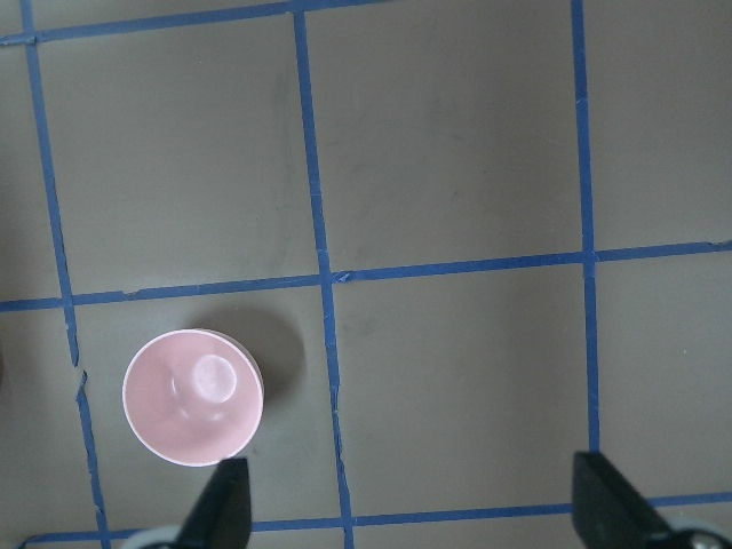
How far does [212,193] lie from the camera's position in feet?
1.562

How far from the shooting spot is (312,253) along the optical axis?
48.0 centimetres

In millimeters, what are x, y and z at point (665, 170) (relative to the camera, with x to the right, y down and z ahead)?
(257, -91, 458)

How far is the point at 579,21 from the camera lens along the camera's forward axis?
446 mm

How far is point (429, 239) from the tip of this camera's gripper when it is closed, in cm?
32.9

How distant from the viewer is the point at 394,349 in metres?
0.488

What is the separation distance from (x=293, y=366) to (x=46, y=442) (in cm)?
25.5

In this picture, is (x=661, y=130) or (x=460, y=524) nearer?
(x=661, y=130)

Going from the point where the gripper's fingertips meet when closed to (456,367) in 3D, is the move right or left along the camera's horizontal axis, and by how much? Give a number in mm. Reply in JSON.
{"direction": "right", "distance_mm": 70}

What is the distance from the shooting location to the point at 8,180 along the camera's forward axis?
0.481 metres

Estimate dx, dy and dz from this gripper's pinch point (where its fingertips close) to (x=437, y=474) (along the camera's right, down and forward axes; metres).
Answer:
(0.054, 0.129, 0.341)

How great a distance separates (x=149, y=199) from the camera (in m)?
0.479

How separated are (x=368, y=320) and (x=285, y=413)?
120mm

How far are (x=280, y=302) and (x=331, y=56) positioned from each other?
0.221 m

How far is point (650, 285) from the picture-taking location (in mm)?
471

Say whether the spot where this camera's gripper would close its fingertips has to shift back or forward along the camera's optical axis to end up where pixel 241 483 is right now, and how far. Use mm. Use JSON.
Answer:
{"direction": "back", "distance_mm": 24}

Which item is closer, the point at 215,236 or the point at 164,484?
the point at 215,236

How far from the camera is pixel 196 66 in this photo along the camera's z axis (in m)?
0.463

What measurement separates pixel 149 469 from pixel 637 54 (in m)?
0.582

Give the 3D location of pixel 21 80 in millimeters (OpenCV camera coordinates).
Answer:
(-308, -174, 470)

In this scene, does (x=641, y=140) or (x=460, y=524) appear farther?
(x=460, y=524)

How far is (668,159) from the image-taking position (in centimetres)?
45.7

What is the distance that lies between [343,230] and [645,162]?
26.8cm

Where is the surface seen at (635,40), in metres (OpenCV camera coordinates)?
(0.226, -0.199, 0.446)

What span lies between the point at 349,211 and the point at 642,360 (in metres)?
0.297
